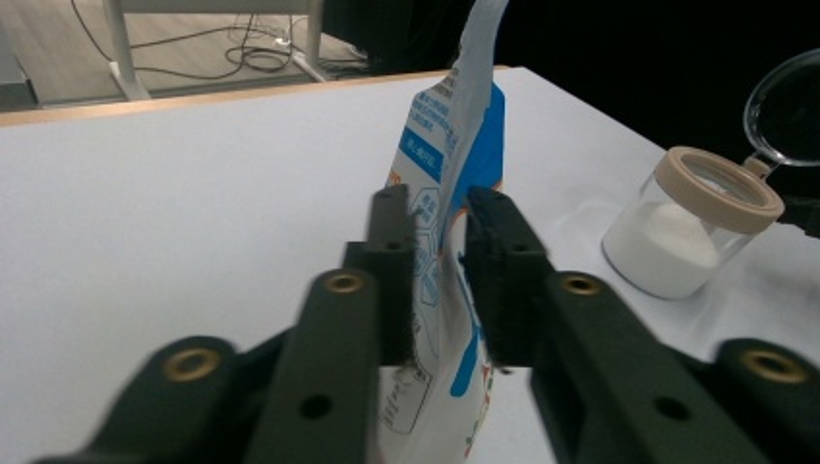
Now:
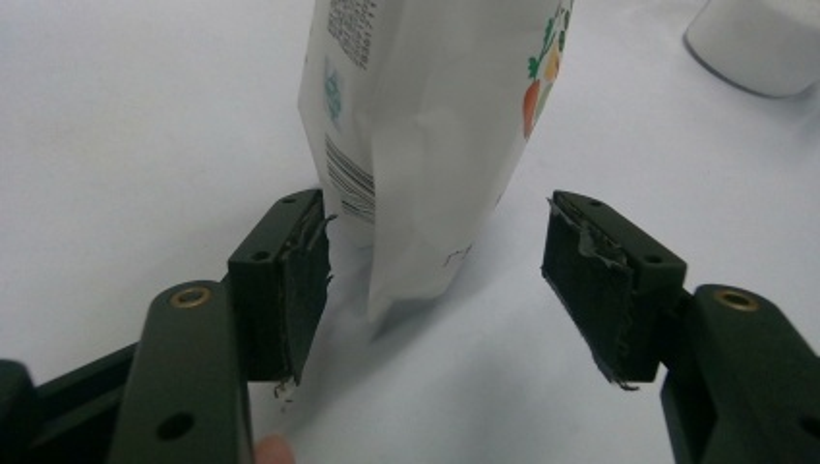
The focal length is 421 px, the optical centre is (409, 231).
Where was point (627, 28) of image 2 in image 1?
[557, 239]
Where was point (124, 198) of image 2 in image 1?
out of view
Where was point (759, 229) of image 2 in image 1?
hidden
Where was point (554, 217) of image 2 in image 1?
on the gripper
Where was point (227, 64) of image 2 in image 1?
[246, 327]
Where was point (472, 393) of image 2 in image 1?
out of view
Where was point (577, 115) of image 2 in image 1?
hidden
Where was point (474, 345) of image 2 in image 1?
out of view
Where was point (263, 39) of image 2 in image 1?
[273, 296]
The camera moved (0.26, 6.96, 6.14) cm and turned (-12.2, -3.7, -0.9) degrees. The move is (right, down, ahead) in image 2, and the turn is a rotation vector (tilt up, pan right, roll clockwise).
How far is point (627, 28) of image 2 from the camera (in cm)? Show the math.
Match in image 1: (557, 239)
Lens distortion: small
Corrected for the turn = (557, 239) rotated by (12.2, 3.7, 0.9) degrees = (592, 150)
Disparity in y = 150 − 28 = 122 px
Pixels from centre = 150 − 231 = -81 px
Depth = (focal length × move down − pixels from centre × move ahead) / disparity = (421 × 6.96 − (-81) × 6.14) / 122 = (2930.16 − (-497.34)) / 122 = 3427.5 / 122 = 28.1 cm
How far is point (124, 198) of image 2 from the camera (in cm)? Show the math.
Match in image 1: out of view, so can't triangulate
Estimated depth ≈ 12.8 cm
